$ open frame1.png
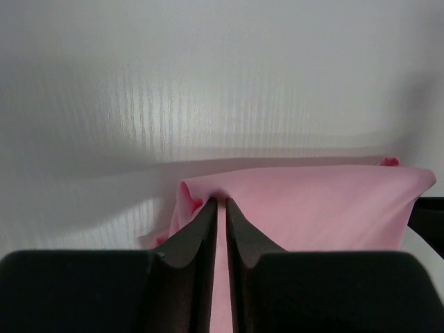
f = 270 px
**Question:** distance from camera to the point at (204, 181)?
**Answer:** Approximately 0.15 metres.

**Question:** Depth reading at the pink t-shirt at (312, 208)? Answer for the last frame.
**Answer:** Approximately 0.20 metres.

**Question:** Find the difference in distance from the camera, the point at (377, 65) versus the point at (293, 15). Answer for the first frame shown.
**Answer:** Approximately 0.05 metres.

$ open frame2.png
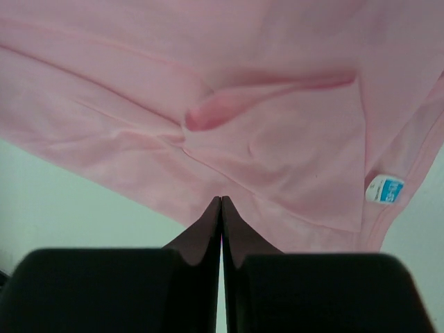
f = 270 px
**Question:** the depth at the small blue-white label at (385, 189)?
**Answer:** Approximately 0.23 metres.

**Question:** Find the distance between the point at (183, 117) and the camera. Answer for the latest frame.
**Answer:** Approximately 0.27 metres.

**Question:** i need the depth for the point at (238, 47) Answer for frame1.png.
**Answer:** Approximately 0.15 metres.

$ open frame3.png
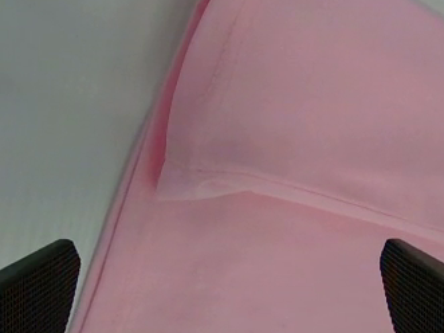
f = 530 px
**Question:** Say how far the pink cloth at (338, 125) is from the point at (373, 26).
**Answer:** Approximately 0.05 metres.

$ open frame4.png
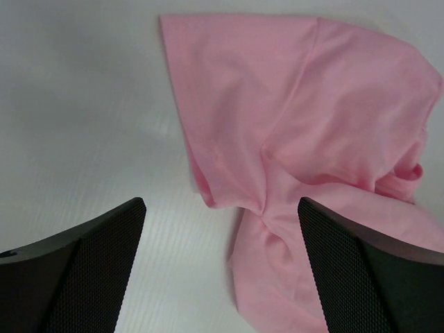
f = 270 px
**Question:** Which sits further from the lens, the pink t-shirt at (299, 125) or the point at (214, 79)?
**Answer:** The pink t-shirt at (299, 125).

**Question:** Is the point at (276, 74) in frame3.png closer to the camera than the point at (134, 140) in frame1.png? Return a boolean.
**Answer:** False

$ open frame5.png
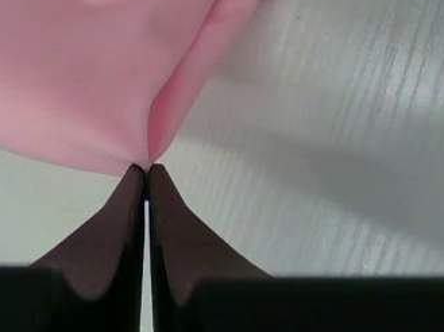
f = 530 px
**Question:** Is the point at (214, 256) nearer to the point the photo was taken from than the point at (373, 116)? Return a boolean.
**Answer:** True

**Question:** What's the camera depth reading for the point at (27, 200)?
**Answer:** Approximately 0.28 metres.

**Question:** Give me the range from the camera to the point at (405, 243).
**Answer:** Approximately 0.20 metres.

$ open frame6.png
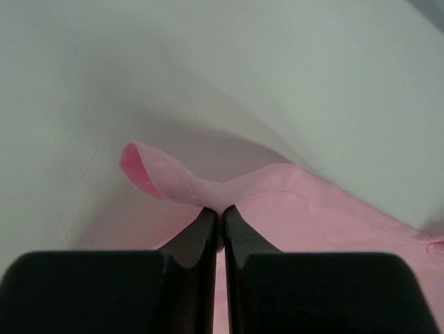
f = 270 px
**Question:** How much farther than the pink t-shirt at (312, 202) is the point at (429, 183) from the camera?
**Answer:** Approximately 0.05 metres.

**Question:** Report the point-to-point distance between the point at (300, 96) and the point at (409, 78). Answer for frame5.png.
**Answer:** Approximately 0.04 metres.

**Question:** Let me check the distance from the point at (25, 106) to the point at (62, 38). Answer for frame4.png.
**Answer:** Approximately 0.05 metres.

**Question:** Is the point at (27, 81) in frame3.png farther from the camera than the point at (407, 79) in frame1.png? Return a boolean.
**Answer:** False

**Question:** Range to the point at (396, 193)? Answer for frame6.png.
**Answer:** Approximately 0.32 metres.

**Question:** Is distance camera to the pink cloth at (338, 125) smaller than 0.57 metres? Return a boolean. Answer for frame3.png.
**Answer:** True

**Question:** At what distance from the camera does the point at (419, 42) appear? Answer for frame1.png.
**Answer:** Approximately 0.23 metres.

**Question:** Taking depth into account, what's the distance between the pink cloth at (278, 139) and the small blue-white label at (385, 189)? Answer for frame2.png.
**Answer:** Approximately 0.10 metres.

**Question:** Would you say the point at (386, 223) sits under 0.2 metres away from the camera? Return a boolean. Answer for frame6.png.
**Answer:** False

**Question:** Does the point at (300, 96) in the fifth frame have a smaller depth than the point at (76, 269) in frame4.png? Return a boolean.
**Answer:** False

